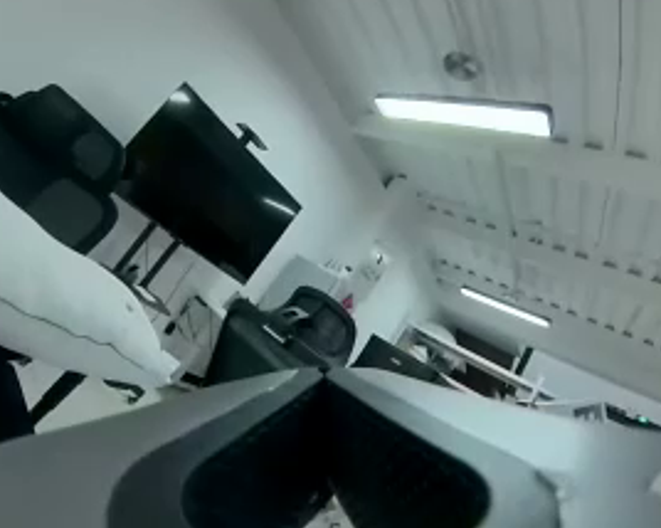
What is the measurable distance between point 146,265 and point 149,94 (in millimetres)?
1057

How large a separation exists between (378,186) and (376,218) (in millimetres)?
368

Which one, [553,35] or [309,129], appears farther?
[309,129]

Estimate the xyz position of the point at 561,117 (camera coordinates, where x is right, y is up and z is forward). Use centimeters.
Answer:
(146.1, 87.6, 199.3)

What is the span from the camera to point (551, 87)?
1848mm

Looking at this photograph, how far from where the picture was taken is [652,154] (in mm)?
1766

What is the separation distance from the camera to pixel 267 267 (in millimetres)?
3118

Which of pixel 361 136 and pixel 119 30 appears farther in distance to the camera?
pixel 361 136

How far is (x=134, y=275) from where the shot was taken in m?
2.01

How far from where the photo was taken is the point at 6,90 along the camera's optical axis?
1.43 metres

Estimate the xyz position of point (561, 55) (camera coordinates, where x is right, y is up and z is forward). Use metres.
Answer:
(1.268, 1.086, 1.619)

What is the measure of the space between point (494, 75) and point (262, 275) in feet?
7.57

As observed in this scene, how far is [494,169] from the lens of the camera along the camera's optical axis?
285.0cm

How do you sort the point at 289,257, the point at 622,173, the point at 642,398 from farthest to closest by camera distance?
1. the point at 642,398
2. the point at 289,257
3. the point at 622,173

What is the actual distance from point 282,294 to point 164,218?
131.5 centimetres

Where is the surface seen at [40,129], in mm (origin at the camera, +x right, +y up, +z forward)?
(-756, 319, 779)

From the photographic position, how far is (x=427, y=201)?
4075 mm

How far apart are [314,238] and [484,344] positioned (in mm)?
3913

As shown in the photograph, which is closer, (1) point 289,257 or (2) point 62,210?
(2) point 62,210

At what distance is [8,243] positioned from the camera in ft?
1.71

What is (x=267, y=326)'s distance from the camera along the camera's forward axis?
43.29 inches

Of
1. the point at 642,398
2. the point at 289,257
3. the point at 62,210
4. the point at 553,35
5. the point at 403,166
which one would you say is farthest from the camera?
the point at 642,398

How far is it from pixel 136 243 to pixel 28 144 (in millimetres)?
1363
